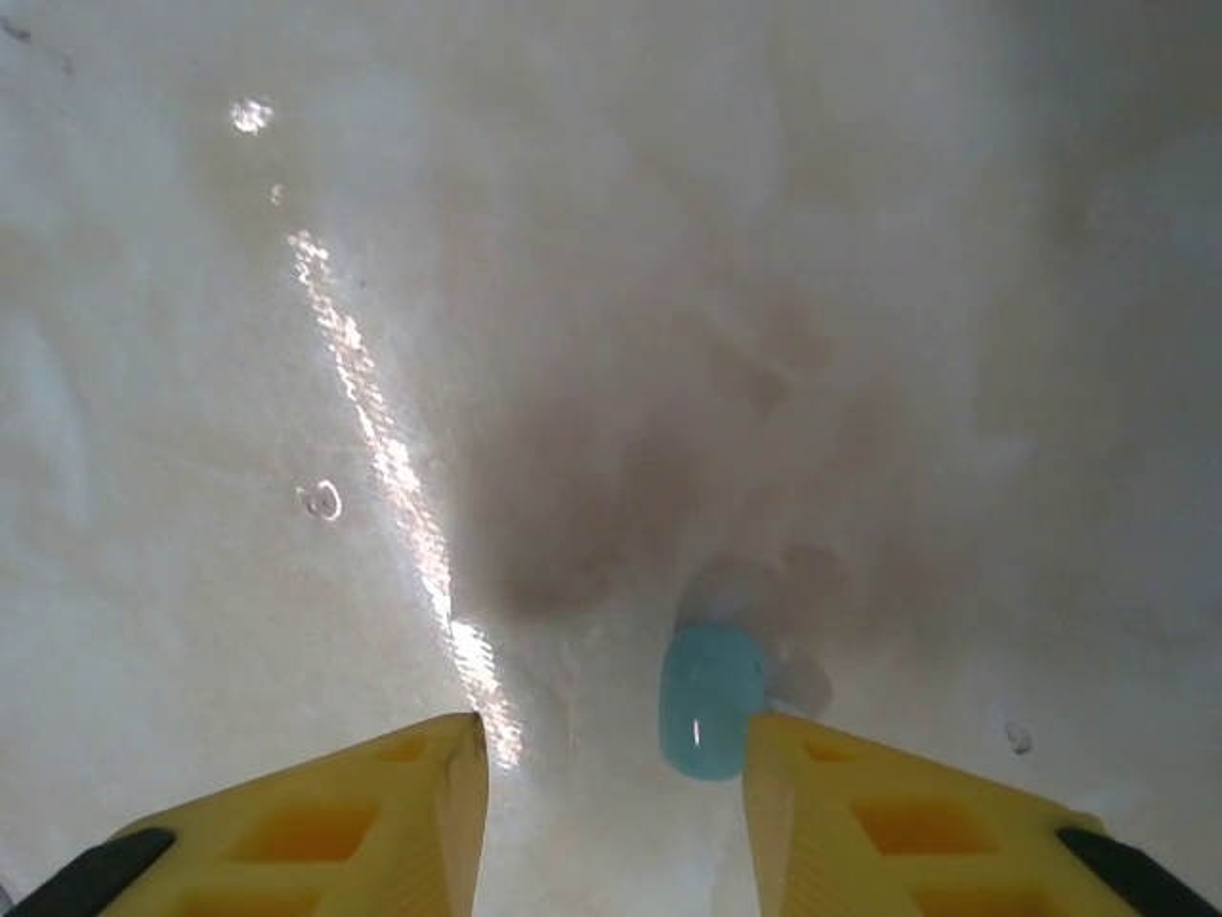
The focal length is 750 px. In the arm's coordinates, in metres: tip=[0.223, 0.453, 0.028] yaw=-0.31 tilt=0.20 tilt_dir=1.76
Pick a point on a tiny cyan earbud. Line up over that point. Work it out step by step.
Tiny cyan earbud: at (711, 698)
Where the gripper would land: (626, 675)
Offset right in the image ≈ 0.011 m
Offset up in the image ≈ 0.005 m (measured parallel to the ground, though from here the point appears below the landing spot)
Image right, in the arm's axes = (cos(yaw), sin(yaw)) = (cos(-0.31), sin(-0.31)) = (0.952, -0.305)
Image up, in the arm's axes = (-sin(yaw), cos(yaw)) = (0.305, 0.952)
Move = offset right × image right + offset up × image up = 0.011 × (0.952, -0.305) + 0.005 × (0.305, 0.952) = (0.012, 0.001) m
Target = tip + move = (0.223, 0.453) + (0.012, 0.001) = (0.235, 0.454) m
Distance to move = √(0.012² + 0.001²) = 0.012 m
Lined up already (within 0.02 m)? 0.012 < 0.02, so yes
